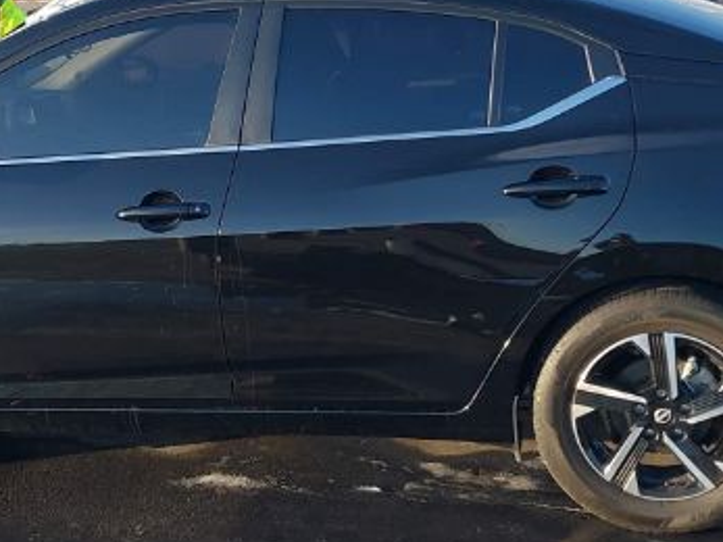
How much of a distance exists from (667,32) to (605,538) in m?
1.53

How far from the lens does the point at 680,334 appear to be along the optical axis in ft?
12.9

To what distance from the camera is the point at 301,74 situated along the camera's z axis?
4.08 m

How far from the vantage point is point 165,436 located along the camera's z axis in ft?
13.9

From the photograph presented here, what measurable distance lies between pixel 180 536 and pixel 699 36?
2202 millimetres

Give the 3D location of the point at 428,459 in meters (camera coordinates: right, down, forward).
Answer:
(0.23, 0.66, 4.73)

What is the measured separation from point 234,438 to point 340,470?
0.42 meters

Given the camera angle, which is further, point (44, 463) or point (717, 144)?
point (44, 463)

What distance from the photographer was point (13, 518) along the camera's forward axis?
4.29 m

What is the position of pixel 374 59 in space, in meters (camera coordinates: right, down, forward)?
(0.04, -0.65, 4.07)

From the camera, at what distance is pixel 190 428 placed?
4190mm

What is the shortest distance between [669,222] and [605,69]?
1.65 ft

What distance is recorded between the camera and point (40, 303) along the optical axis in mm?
4085

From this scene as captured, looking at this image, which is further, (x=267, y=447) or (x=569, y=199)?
(x=267, y=447)

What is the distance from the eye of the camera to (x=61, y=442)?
4947mm

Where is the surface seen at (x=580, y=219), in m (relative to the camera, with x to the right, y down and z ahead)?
(0.63, -0.15, 3.89)

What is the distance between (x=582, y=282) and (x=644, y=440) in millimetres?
519

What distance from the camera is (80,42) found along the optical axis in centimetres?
417

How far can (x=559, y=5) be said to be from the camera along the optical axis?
4057mm

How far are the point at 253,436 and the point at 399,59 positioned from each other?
4.86ft

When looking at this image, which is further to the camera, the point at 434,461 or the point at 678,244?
the point at 434,461
